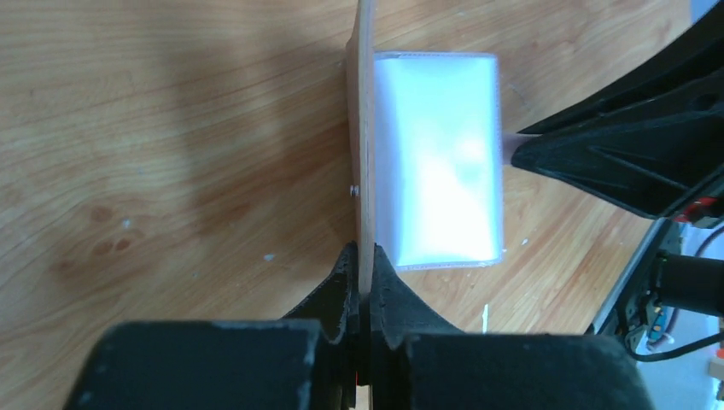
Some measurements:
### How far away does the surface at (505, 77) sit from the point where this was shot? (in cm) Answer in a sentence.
Along the camera's viewing axis, the surface at (505, 77) is 24.1 centimeters out.

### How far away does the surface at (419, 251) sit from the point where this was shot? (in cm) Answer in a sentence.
Along the camera's viewing axis, the surface at (419, 251) is 16.4 centimeters out.

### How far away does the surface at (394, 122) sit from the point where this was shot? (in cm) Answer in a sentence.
Along the camera's viewing axis, the surface at (394, 122) is 15.5 centimeters out.

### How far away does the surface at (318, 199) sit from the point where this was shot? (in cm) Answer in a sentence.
Along the camera's viewing axis, the surface at (318, 199) is 16.1 centimeters out.

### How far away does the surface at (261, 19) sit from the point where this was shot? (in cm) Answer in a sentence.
Along the camera's viewing axis, the surface at (261, 19) is 14.1 centimeters out.

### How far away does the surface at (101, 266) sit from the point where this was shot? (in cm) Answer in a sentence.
Along the camera's viewing axis, the surface at (101, 266) is 11.5 centimeters out.

